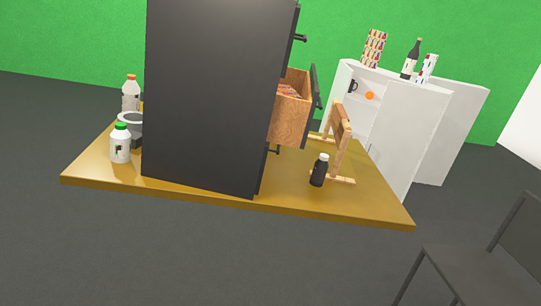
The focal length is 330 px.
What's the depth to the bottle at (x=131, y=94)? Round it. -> 1.2 meters
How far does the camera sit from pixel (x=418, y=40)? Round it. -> 2.4 meters
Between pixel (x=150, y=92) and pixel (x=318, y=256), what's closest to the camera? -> Pixel (x=150, y=92)
